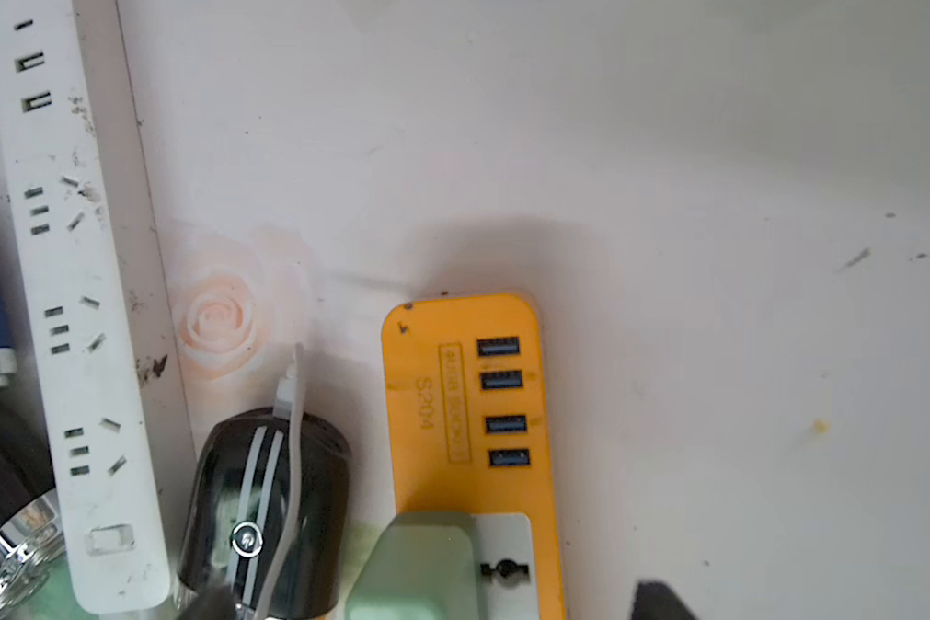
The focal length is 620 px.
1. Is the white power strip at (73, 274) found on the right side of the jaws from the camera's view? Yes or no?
no
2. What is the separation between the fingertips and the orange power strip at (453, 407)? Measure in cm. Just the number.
9.9
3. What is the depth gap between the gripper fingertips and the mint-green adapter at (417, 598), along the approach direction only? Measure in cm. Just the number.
3.5
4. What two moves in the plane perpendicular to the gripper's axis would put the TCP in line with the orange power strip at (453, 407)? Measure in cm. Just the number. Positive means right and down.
0.5, 3.8
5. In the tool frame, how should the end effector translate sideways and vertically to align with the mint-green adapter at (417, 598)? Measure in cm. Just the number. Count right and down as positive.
-0.5, 4.6
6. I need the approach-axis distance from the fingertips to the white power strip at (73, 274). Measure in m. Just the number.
0.137
